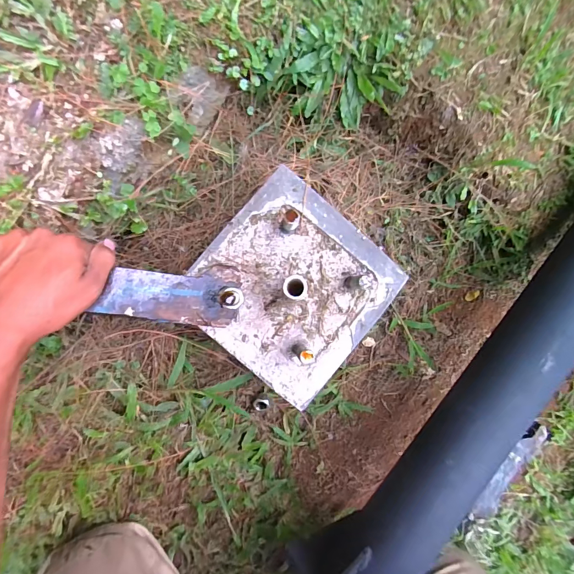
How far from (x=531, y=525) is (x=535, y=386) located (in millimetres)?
349

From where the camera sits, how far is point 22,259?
1.031 ft

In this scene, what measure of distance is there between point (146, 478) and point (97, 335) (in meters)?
0.21

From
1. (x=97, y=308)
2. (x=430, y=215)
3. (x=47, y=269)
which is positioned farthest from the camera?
(x=430, y=215)

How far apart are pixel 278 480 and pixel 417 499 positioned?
0.679ft

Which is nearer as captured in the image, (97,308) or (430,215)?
(97,308)

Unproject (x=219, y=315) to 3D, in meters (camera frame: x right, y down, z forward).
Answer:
(-0.073, 0.031, 0.389)

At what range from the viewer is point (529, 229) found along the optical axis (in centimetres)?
51.4

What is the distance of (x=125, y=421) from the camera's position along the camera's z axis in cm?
47.0

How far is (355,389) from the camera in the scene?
551 mm

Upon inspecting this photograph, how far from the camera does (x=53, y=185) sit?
37.5 cm

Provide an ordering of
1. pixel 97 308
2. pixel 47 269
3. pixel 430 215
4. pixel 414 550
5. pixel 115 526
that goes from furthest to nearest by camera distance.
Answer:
pixel 430 215, pixel 115 526, pixel 414 550, pixel 97 308, pixel 47 269

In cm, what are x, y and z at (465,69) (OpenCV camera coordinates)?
(21.8, -26.4, 43.8)

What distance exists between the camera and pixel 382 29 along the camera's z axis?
1.347 feet

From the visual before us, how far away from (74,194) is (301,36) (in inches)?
12.20

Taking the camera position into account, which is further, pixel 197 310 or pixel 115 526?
pixel 115 526

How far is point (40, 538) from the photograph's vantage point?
0.46 meters

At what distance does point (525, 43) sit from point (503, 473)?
619 millimetres

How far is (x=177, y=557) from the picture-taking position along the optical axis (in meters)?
0.51

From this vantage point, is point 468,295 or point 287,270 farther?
point 468,295

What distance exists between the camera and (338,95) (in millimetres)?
455

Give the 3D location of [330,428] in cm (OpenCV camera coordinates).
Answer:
(6.7, 21.5, 54.8)

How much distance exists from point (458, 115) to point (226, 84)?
0.941ft
